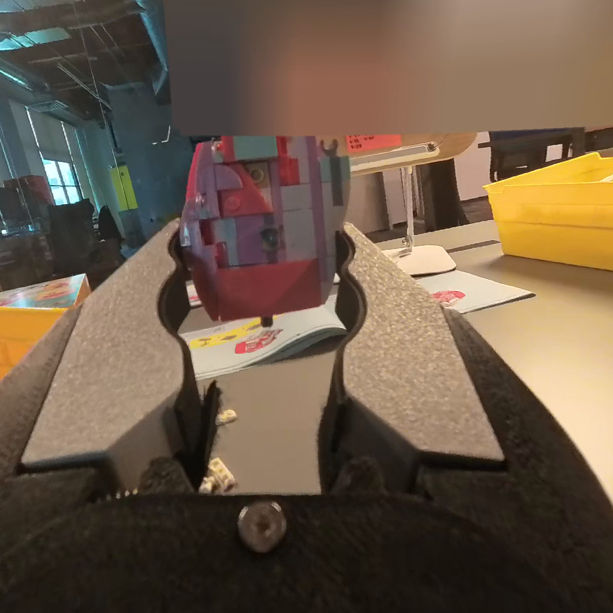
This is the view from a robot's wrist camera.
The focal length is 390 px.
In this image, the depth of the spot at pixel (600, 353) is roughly 313 mm.
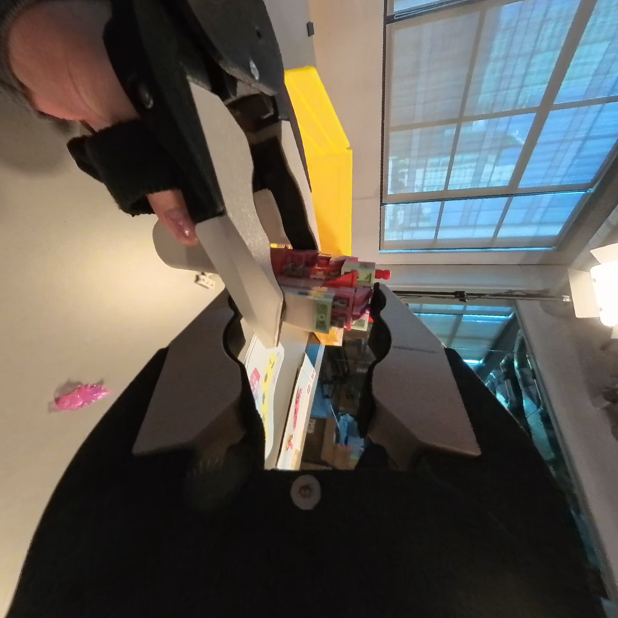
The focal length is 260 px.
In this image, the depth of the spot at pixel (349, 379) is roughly 4113 mm.
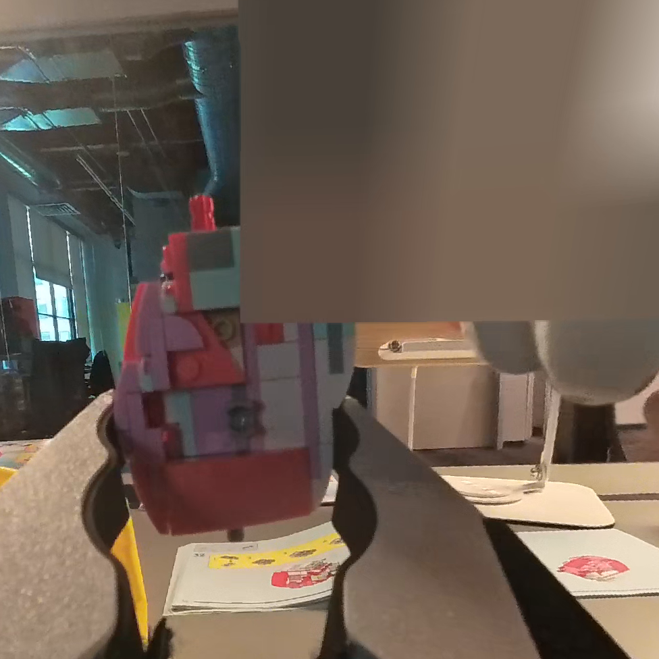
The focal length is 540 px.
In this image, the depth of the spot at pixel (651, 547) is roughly 462 mm.
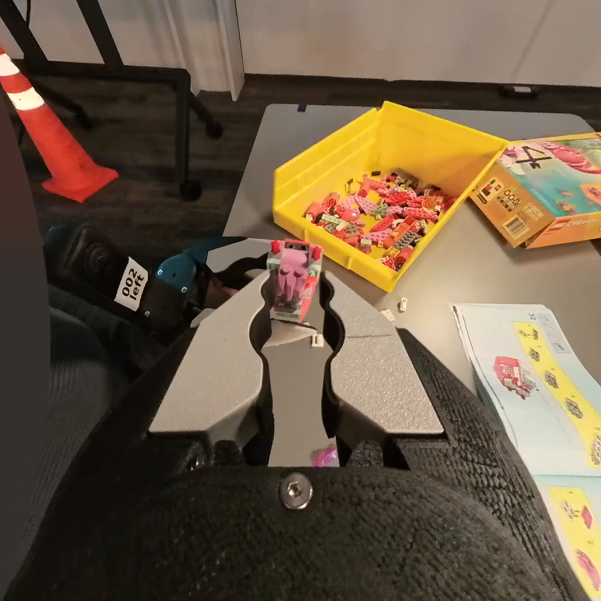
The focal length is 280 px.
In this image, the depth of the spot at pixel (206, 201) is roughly 1552 mm.
